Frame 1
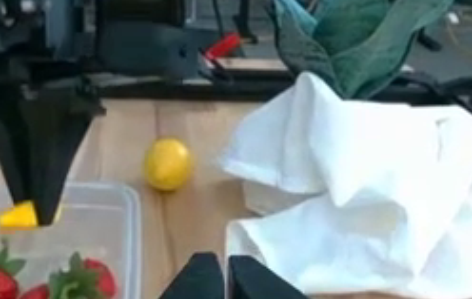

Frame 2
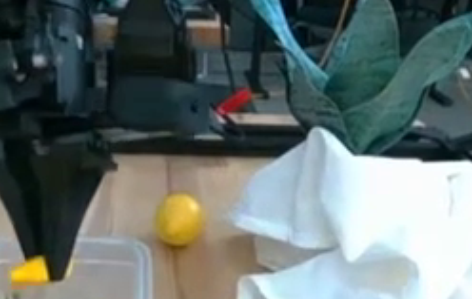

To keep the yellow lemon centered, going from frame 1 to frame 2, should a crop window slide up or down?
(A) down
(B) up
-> (A) down
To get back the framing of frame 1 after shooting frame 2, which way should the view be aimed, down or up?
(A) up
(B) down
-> (B) down
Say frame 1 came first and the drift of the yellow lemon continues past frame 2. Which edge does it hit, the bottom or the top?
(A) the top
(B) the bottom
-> (B) the bottom
